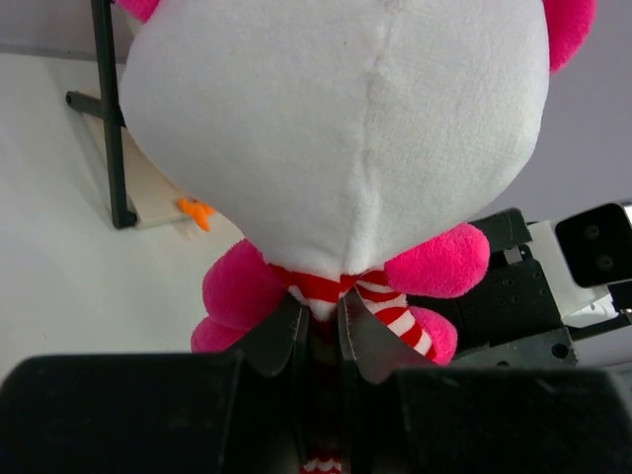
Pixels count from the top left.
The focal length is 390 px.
| less depth (the surface at column 466, row 409 vs the surface at column 397, row 103) | The surface at column 466, row 409 |
| farther object (the surface at column 267, row 344 | the surface at column 170, row 429) | The surface at column 267, row 344 |
| the surface at column 436, row 190 camera range | 11.0 cm |
| depth at the surface at column 50, row 401 | 3.2 cm |
